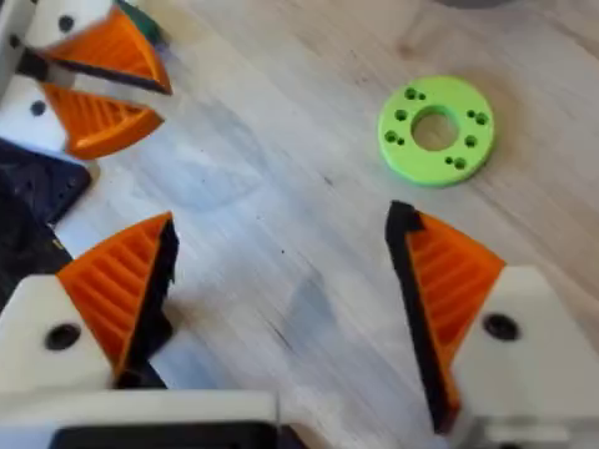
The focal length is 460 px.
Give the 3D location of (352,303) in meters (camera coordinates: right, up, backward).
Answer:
(0.045, -0.068, -0.399)

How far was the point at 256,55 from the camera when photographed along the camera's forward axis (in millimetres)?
456

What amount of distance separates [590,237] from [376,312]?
175 millimetres

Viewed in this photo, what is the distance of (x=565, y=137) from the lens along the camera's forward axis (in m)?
0.386

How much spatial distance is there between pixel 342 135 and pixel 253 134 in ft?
0.282

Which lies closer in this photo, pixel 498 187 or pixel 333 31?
pixel 498 187

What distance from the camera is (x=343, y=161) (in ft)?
1.380

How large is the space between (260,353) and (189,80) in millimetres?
283

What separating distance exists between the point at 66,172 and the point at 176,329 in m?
0.207

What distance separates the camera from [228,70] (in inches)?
18.08

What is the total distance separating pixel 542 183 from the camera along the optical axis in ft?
1.258

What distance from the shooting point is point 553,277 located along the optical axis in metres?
0.371

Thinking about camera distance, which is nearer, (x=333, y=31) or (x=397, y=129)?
(x=397, y=129)

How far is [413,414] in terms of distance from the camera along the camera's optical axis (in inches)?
14.74

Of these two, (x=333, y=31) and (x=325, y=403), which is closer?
(x=325, y=403)

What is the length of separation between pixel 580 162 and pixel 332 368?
0.861 ft

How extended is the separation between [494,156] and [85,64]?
32.1 cm

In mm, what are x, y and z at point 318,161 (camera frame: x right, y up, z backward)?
(17, 59, -426)

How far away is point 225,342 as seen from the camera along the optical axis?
1.365 ft

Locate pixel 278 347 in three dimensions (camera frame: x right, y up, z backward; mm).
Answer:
(-19, -109, -405)

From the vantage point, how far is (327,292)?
40.5 centimetres
